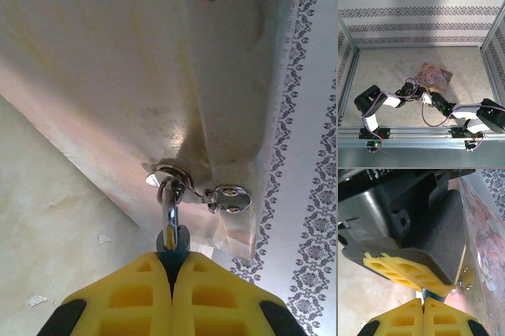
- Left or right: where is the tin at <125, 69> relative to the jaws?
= left
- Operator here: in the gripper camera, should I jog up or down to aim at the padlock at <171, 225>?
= up
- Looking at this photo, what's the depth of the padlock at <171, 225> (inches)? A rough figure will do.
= 4
